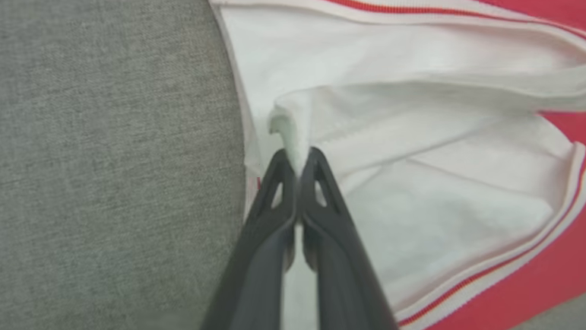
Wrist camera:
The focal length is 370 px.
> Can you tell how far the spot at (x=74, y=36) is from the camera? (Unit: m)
0.14 metres.
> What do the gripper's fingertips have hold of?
A fold of white fabric
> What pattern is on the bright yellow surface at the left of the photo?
The surface is grey, not yellow
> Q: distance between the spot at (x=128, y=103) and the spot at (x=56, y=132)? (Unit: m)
0.03 metres.
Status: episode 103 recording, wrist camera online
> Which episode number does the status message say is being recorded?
103
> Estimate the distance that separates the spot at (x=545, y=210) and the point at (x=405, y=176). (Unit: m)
0.06 metres.
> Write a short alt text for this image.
A dark two-fingered gripper pinches a fold of white fabric beside red fabric on a grey surface.
